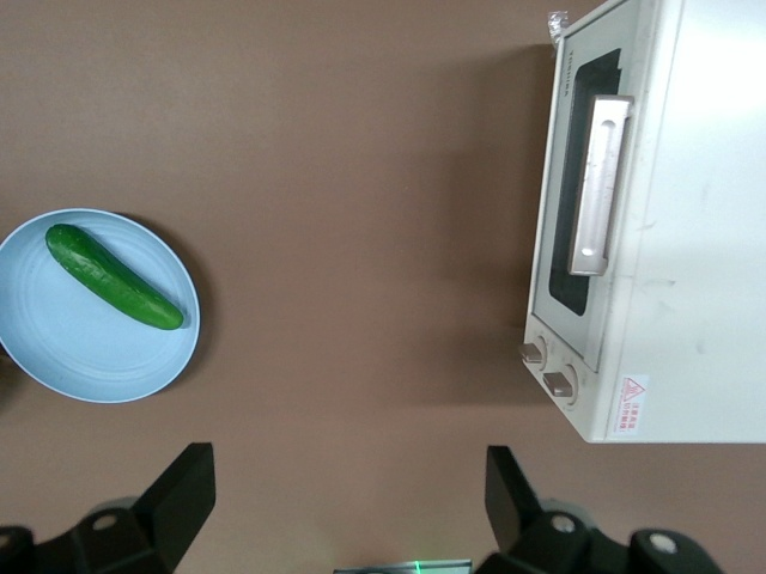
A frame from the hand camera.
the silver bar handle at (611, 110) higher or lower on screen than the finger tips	Higher.
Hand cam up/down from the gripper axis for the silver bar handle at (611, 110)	Up.
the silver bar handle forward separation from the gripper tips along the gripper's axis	19.7 cm.
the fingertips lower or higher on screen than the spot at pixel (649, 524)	Higher.
